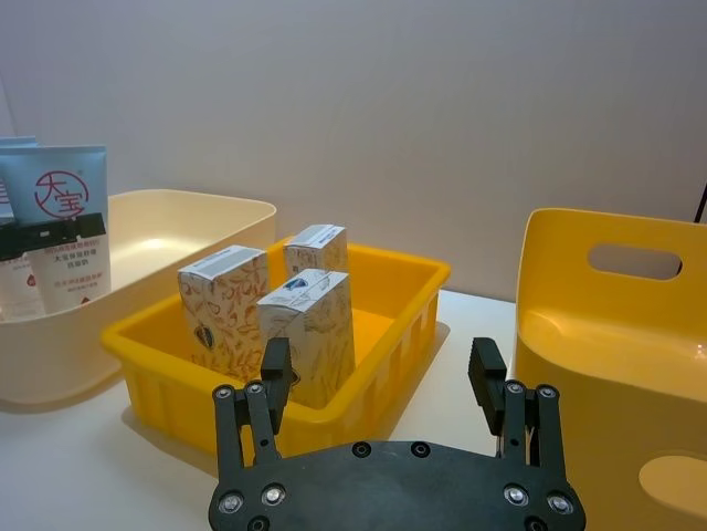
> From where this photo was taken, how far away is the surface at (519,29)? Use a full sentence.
The estimated depth of the surface at (519,29) from the camera is 40.3 centimetres.
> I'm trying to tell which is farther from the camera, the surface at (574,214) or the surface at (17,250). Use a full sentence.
Comparing the surface at (17,250) and the surface at (574,214), the more distant object is the surface at (574,214).
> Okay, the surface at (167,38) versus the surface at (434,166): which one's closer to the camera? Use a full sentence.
The surface at (167,38) and the surface at (434,166) differ in depth, and the closer of them is the surface at (434,166).
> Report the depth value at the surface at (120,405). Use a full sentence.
Looking through the camera, the surface at (120,405) is about 32.4 centimetres away.
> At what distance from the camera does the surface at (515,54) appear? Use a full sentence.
Seen from the camera, the surface at (515,54) lies at a depth of 41.2 centimetres.
